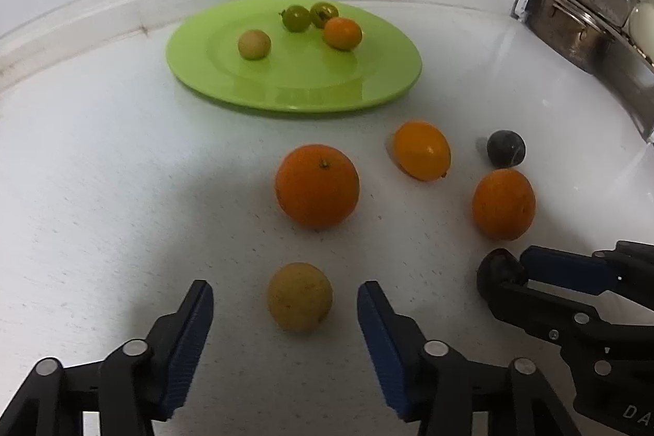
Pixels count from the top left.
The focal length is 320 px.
Determine the physical width of the orange fruit located at [315, 182]. Measure in centimetres. Tell me briefly.
Answer: The orange fruit located at [315, 182] has a width of 4 cm.
